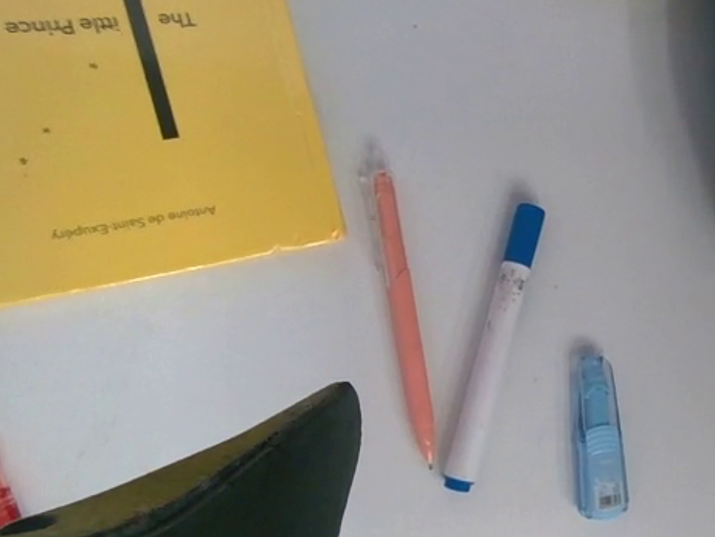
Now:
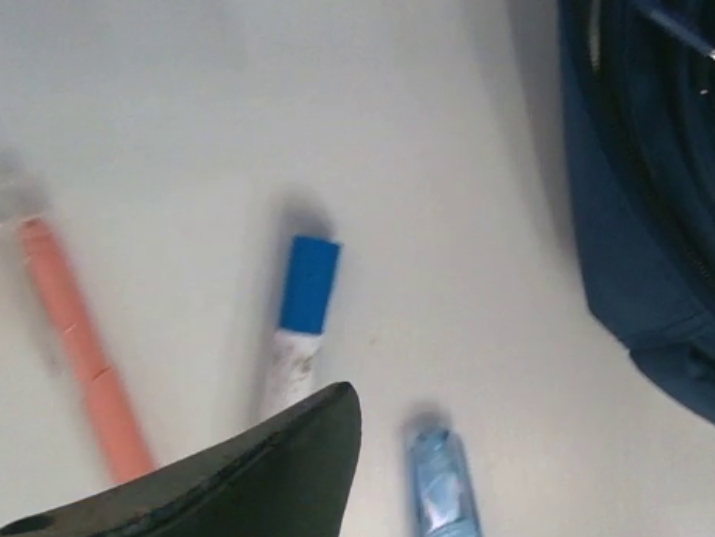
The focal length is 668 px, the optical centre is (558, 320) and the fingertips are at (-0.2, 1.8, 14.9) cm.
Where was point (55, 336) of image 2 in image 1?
[382, 244]
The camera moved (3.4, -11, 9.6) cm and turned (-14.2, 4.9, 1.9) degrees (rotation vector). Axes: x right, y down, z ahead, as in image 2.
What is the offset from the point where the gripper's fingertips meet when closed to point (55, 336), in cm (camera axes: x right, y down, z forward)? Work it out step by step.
Match in image 1: (382, 244)
Lens distortion: small
Corrected for the turn = (382, 244) rotated by (14.2, -4.9, -1.9) degrees = (300, 70)
Shift in y = 70 − 336 = -266 px
Pixels from centre = 70 − 320 = -250 px
Depth = (focal length × move down − pixels from centre × move ahead) ÷ shift = (668 × (-11) − (-250) × 9.6) ÷ (-266) = (-7348 − (-2400)) ÷ (-266) = -4948 ÷ (-266) = 18.6 cm
Right of the camera ≈ -14.2 cm
Down from the camera ≈ 0.4 cm
From the fingertips = (right, down, depth) − fingertips = (-14.2, 0.4, 18.6) − (-0.2, 1.8, 14.9) = (-14.0, -1.4, 3.7) cm
Between the fingers? no
